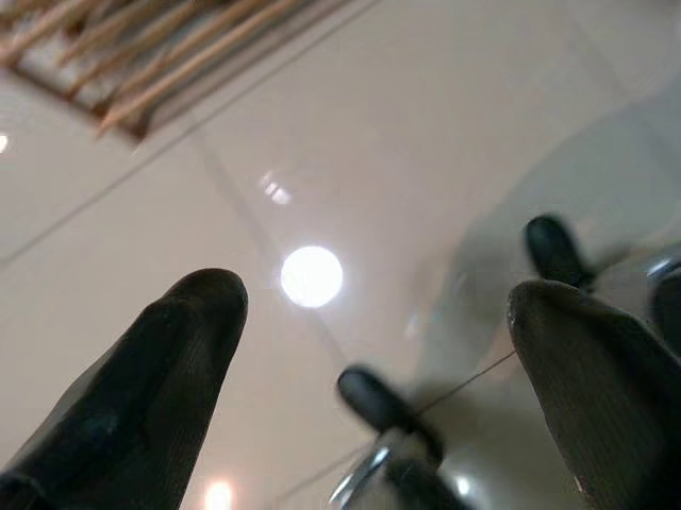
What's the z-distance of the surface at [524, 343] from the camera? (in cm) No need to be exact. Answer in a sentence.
The surface at [524, 343] sits 10 cm from the camera.
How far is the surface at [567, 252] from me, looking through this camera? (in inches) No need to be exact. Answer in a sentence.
From the lens, the surface at [567, 252] is about 24 in away.
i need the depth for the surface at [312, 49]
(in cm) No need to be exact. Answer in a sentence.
Seen from the camera, the surface at [312, 49] lies at a depth of 68 cm.
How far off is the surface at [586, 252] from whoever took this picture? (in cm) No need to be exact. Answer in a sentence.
Looking through the camera, the surface at [586, 252] is about 67 cm away.
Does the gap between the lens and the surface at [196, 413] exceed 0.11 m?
No
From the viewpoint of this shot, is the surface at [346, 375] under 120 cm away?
Yes
